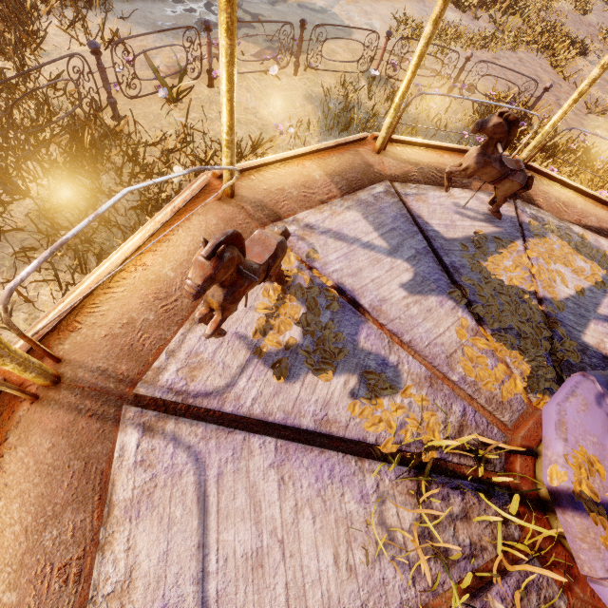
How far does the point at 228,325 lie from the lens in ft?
7.36

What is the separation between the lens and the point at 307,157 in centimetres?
327

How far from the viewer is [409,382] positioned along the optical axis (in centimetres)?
233

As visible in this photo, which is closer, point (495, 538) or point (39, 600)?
point (39, 600)

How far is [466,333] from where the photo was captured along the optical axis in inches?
104

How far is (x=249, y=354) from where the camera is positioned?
7.15 feet

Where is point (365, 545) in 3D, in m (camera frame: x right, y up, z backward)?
(0.35, -1.37, -1.73)

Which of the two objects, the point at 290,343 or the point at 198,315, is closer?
the point at 198,315

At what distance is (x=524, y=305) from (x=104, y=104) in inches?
269

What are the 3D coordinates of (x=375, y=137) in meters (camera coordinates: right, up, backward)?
(0.86, 2.00, -3.64)

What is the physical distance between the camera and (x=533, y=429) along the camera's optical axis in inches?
91.1

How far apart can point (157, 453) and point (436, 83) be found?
10.2m

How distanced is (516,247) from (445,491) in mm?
2698

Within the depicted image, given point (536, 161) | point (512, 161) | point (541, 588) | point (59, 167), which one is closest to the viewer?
point (541, 588)

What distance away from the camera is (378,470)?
77.5 inches

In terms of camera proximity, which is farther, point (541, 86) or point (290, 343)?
point (541, 86)

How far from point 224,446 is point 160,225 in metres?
1.69

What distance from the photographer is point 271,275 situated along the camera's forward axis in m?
2.37

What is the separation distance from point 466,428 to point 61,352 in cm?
278

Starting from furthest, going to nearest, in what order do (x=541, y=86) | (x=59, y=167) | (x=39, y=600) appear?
1. (x=541, y=86)
2. (x=59, y=167)
3. (x=39, y=600)

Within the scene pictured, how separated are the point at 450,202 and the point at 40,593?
4.38 m

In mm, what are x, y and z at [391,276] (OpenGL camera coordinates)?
(818, 252, -2830)

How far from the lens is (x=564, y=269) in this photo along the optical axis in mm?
3396
